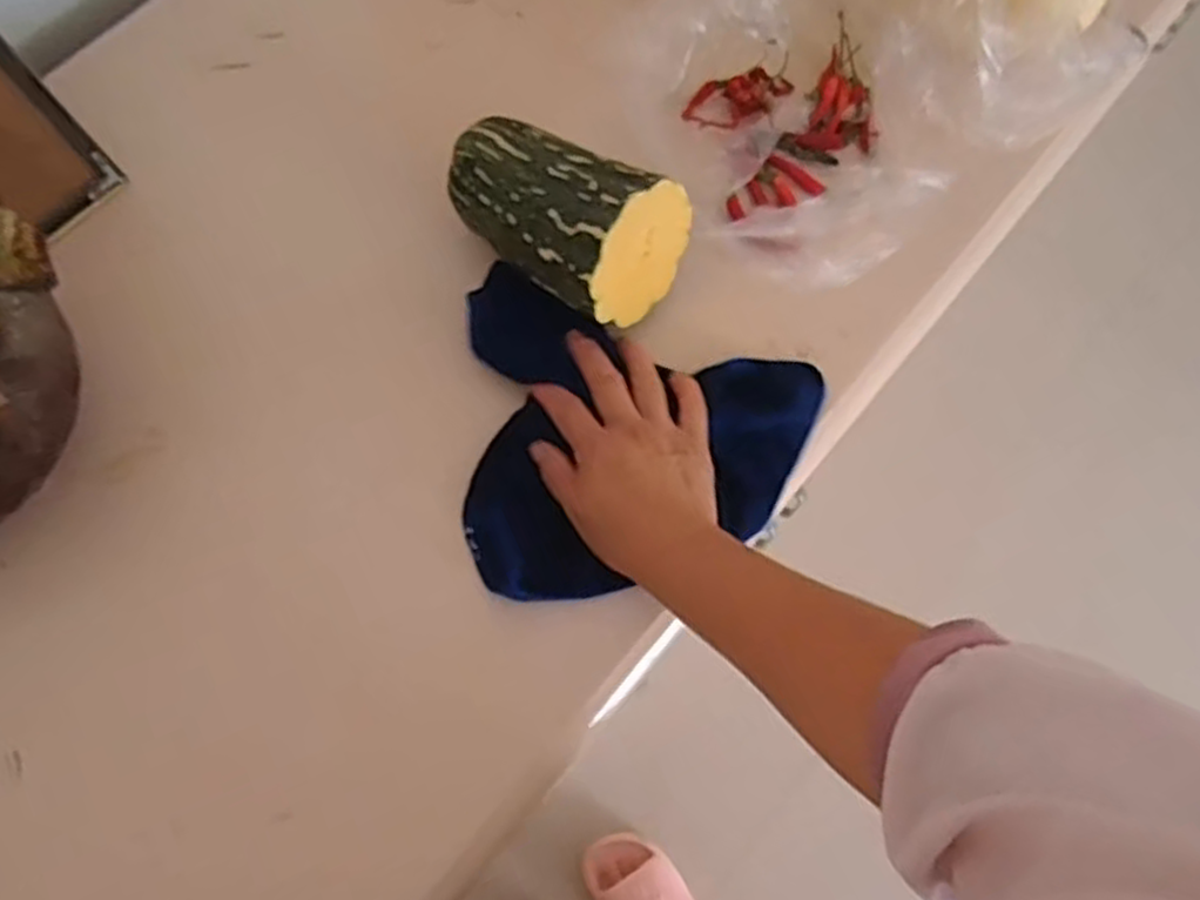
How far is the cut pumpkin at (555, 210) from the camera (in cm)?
52.4
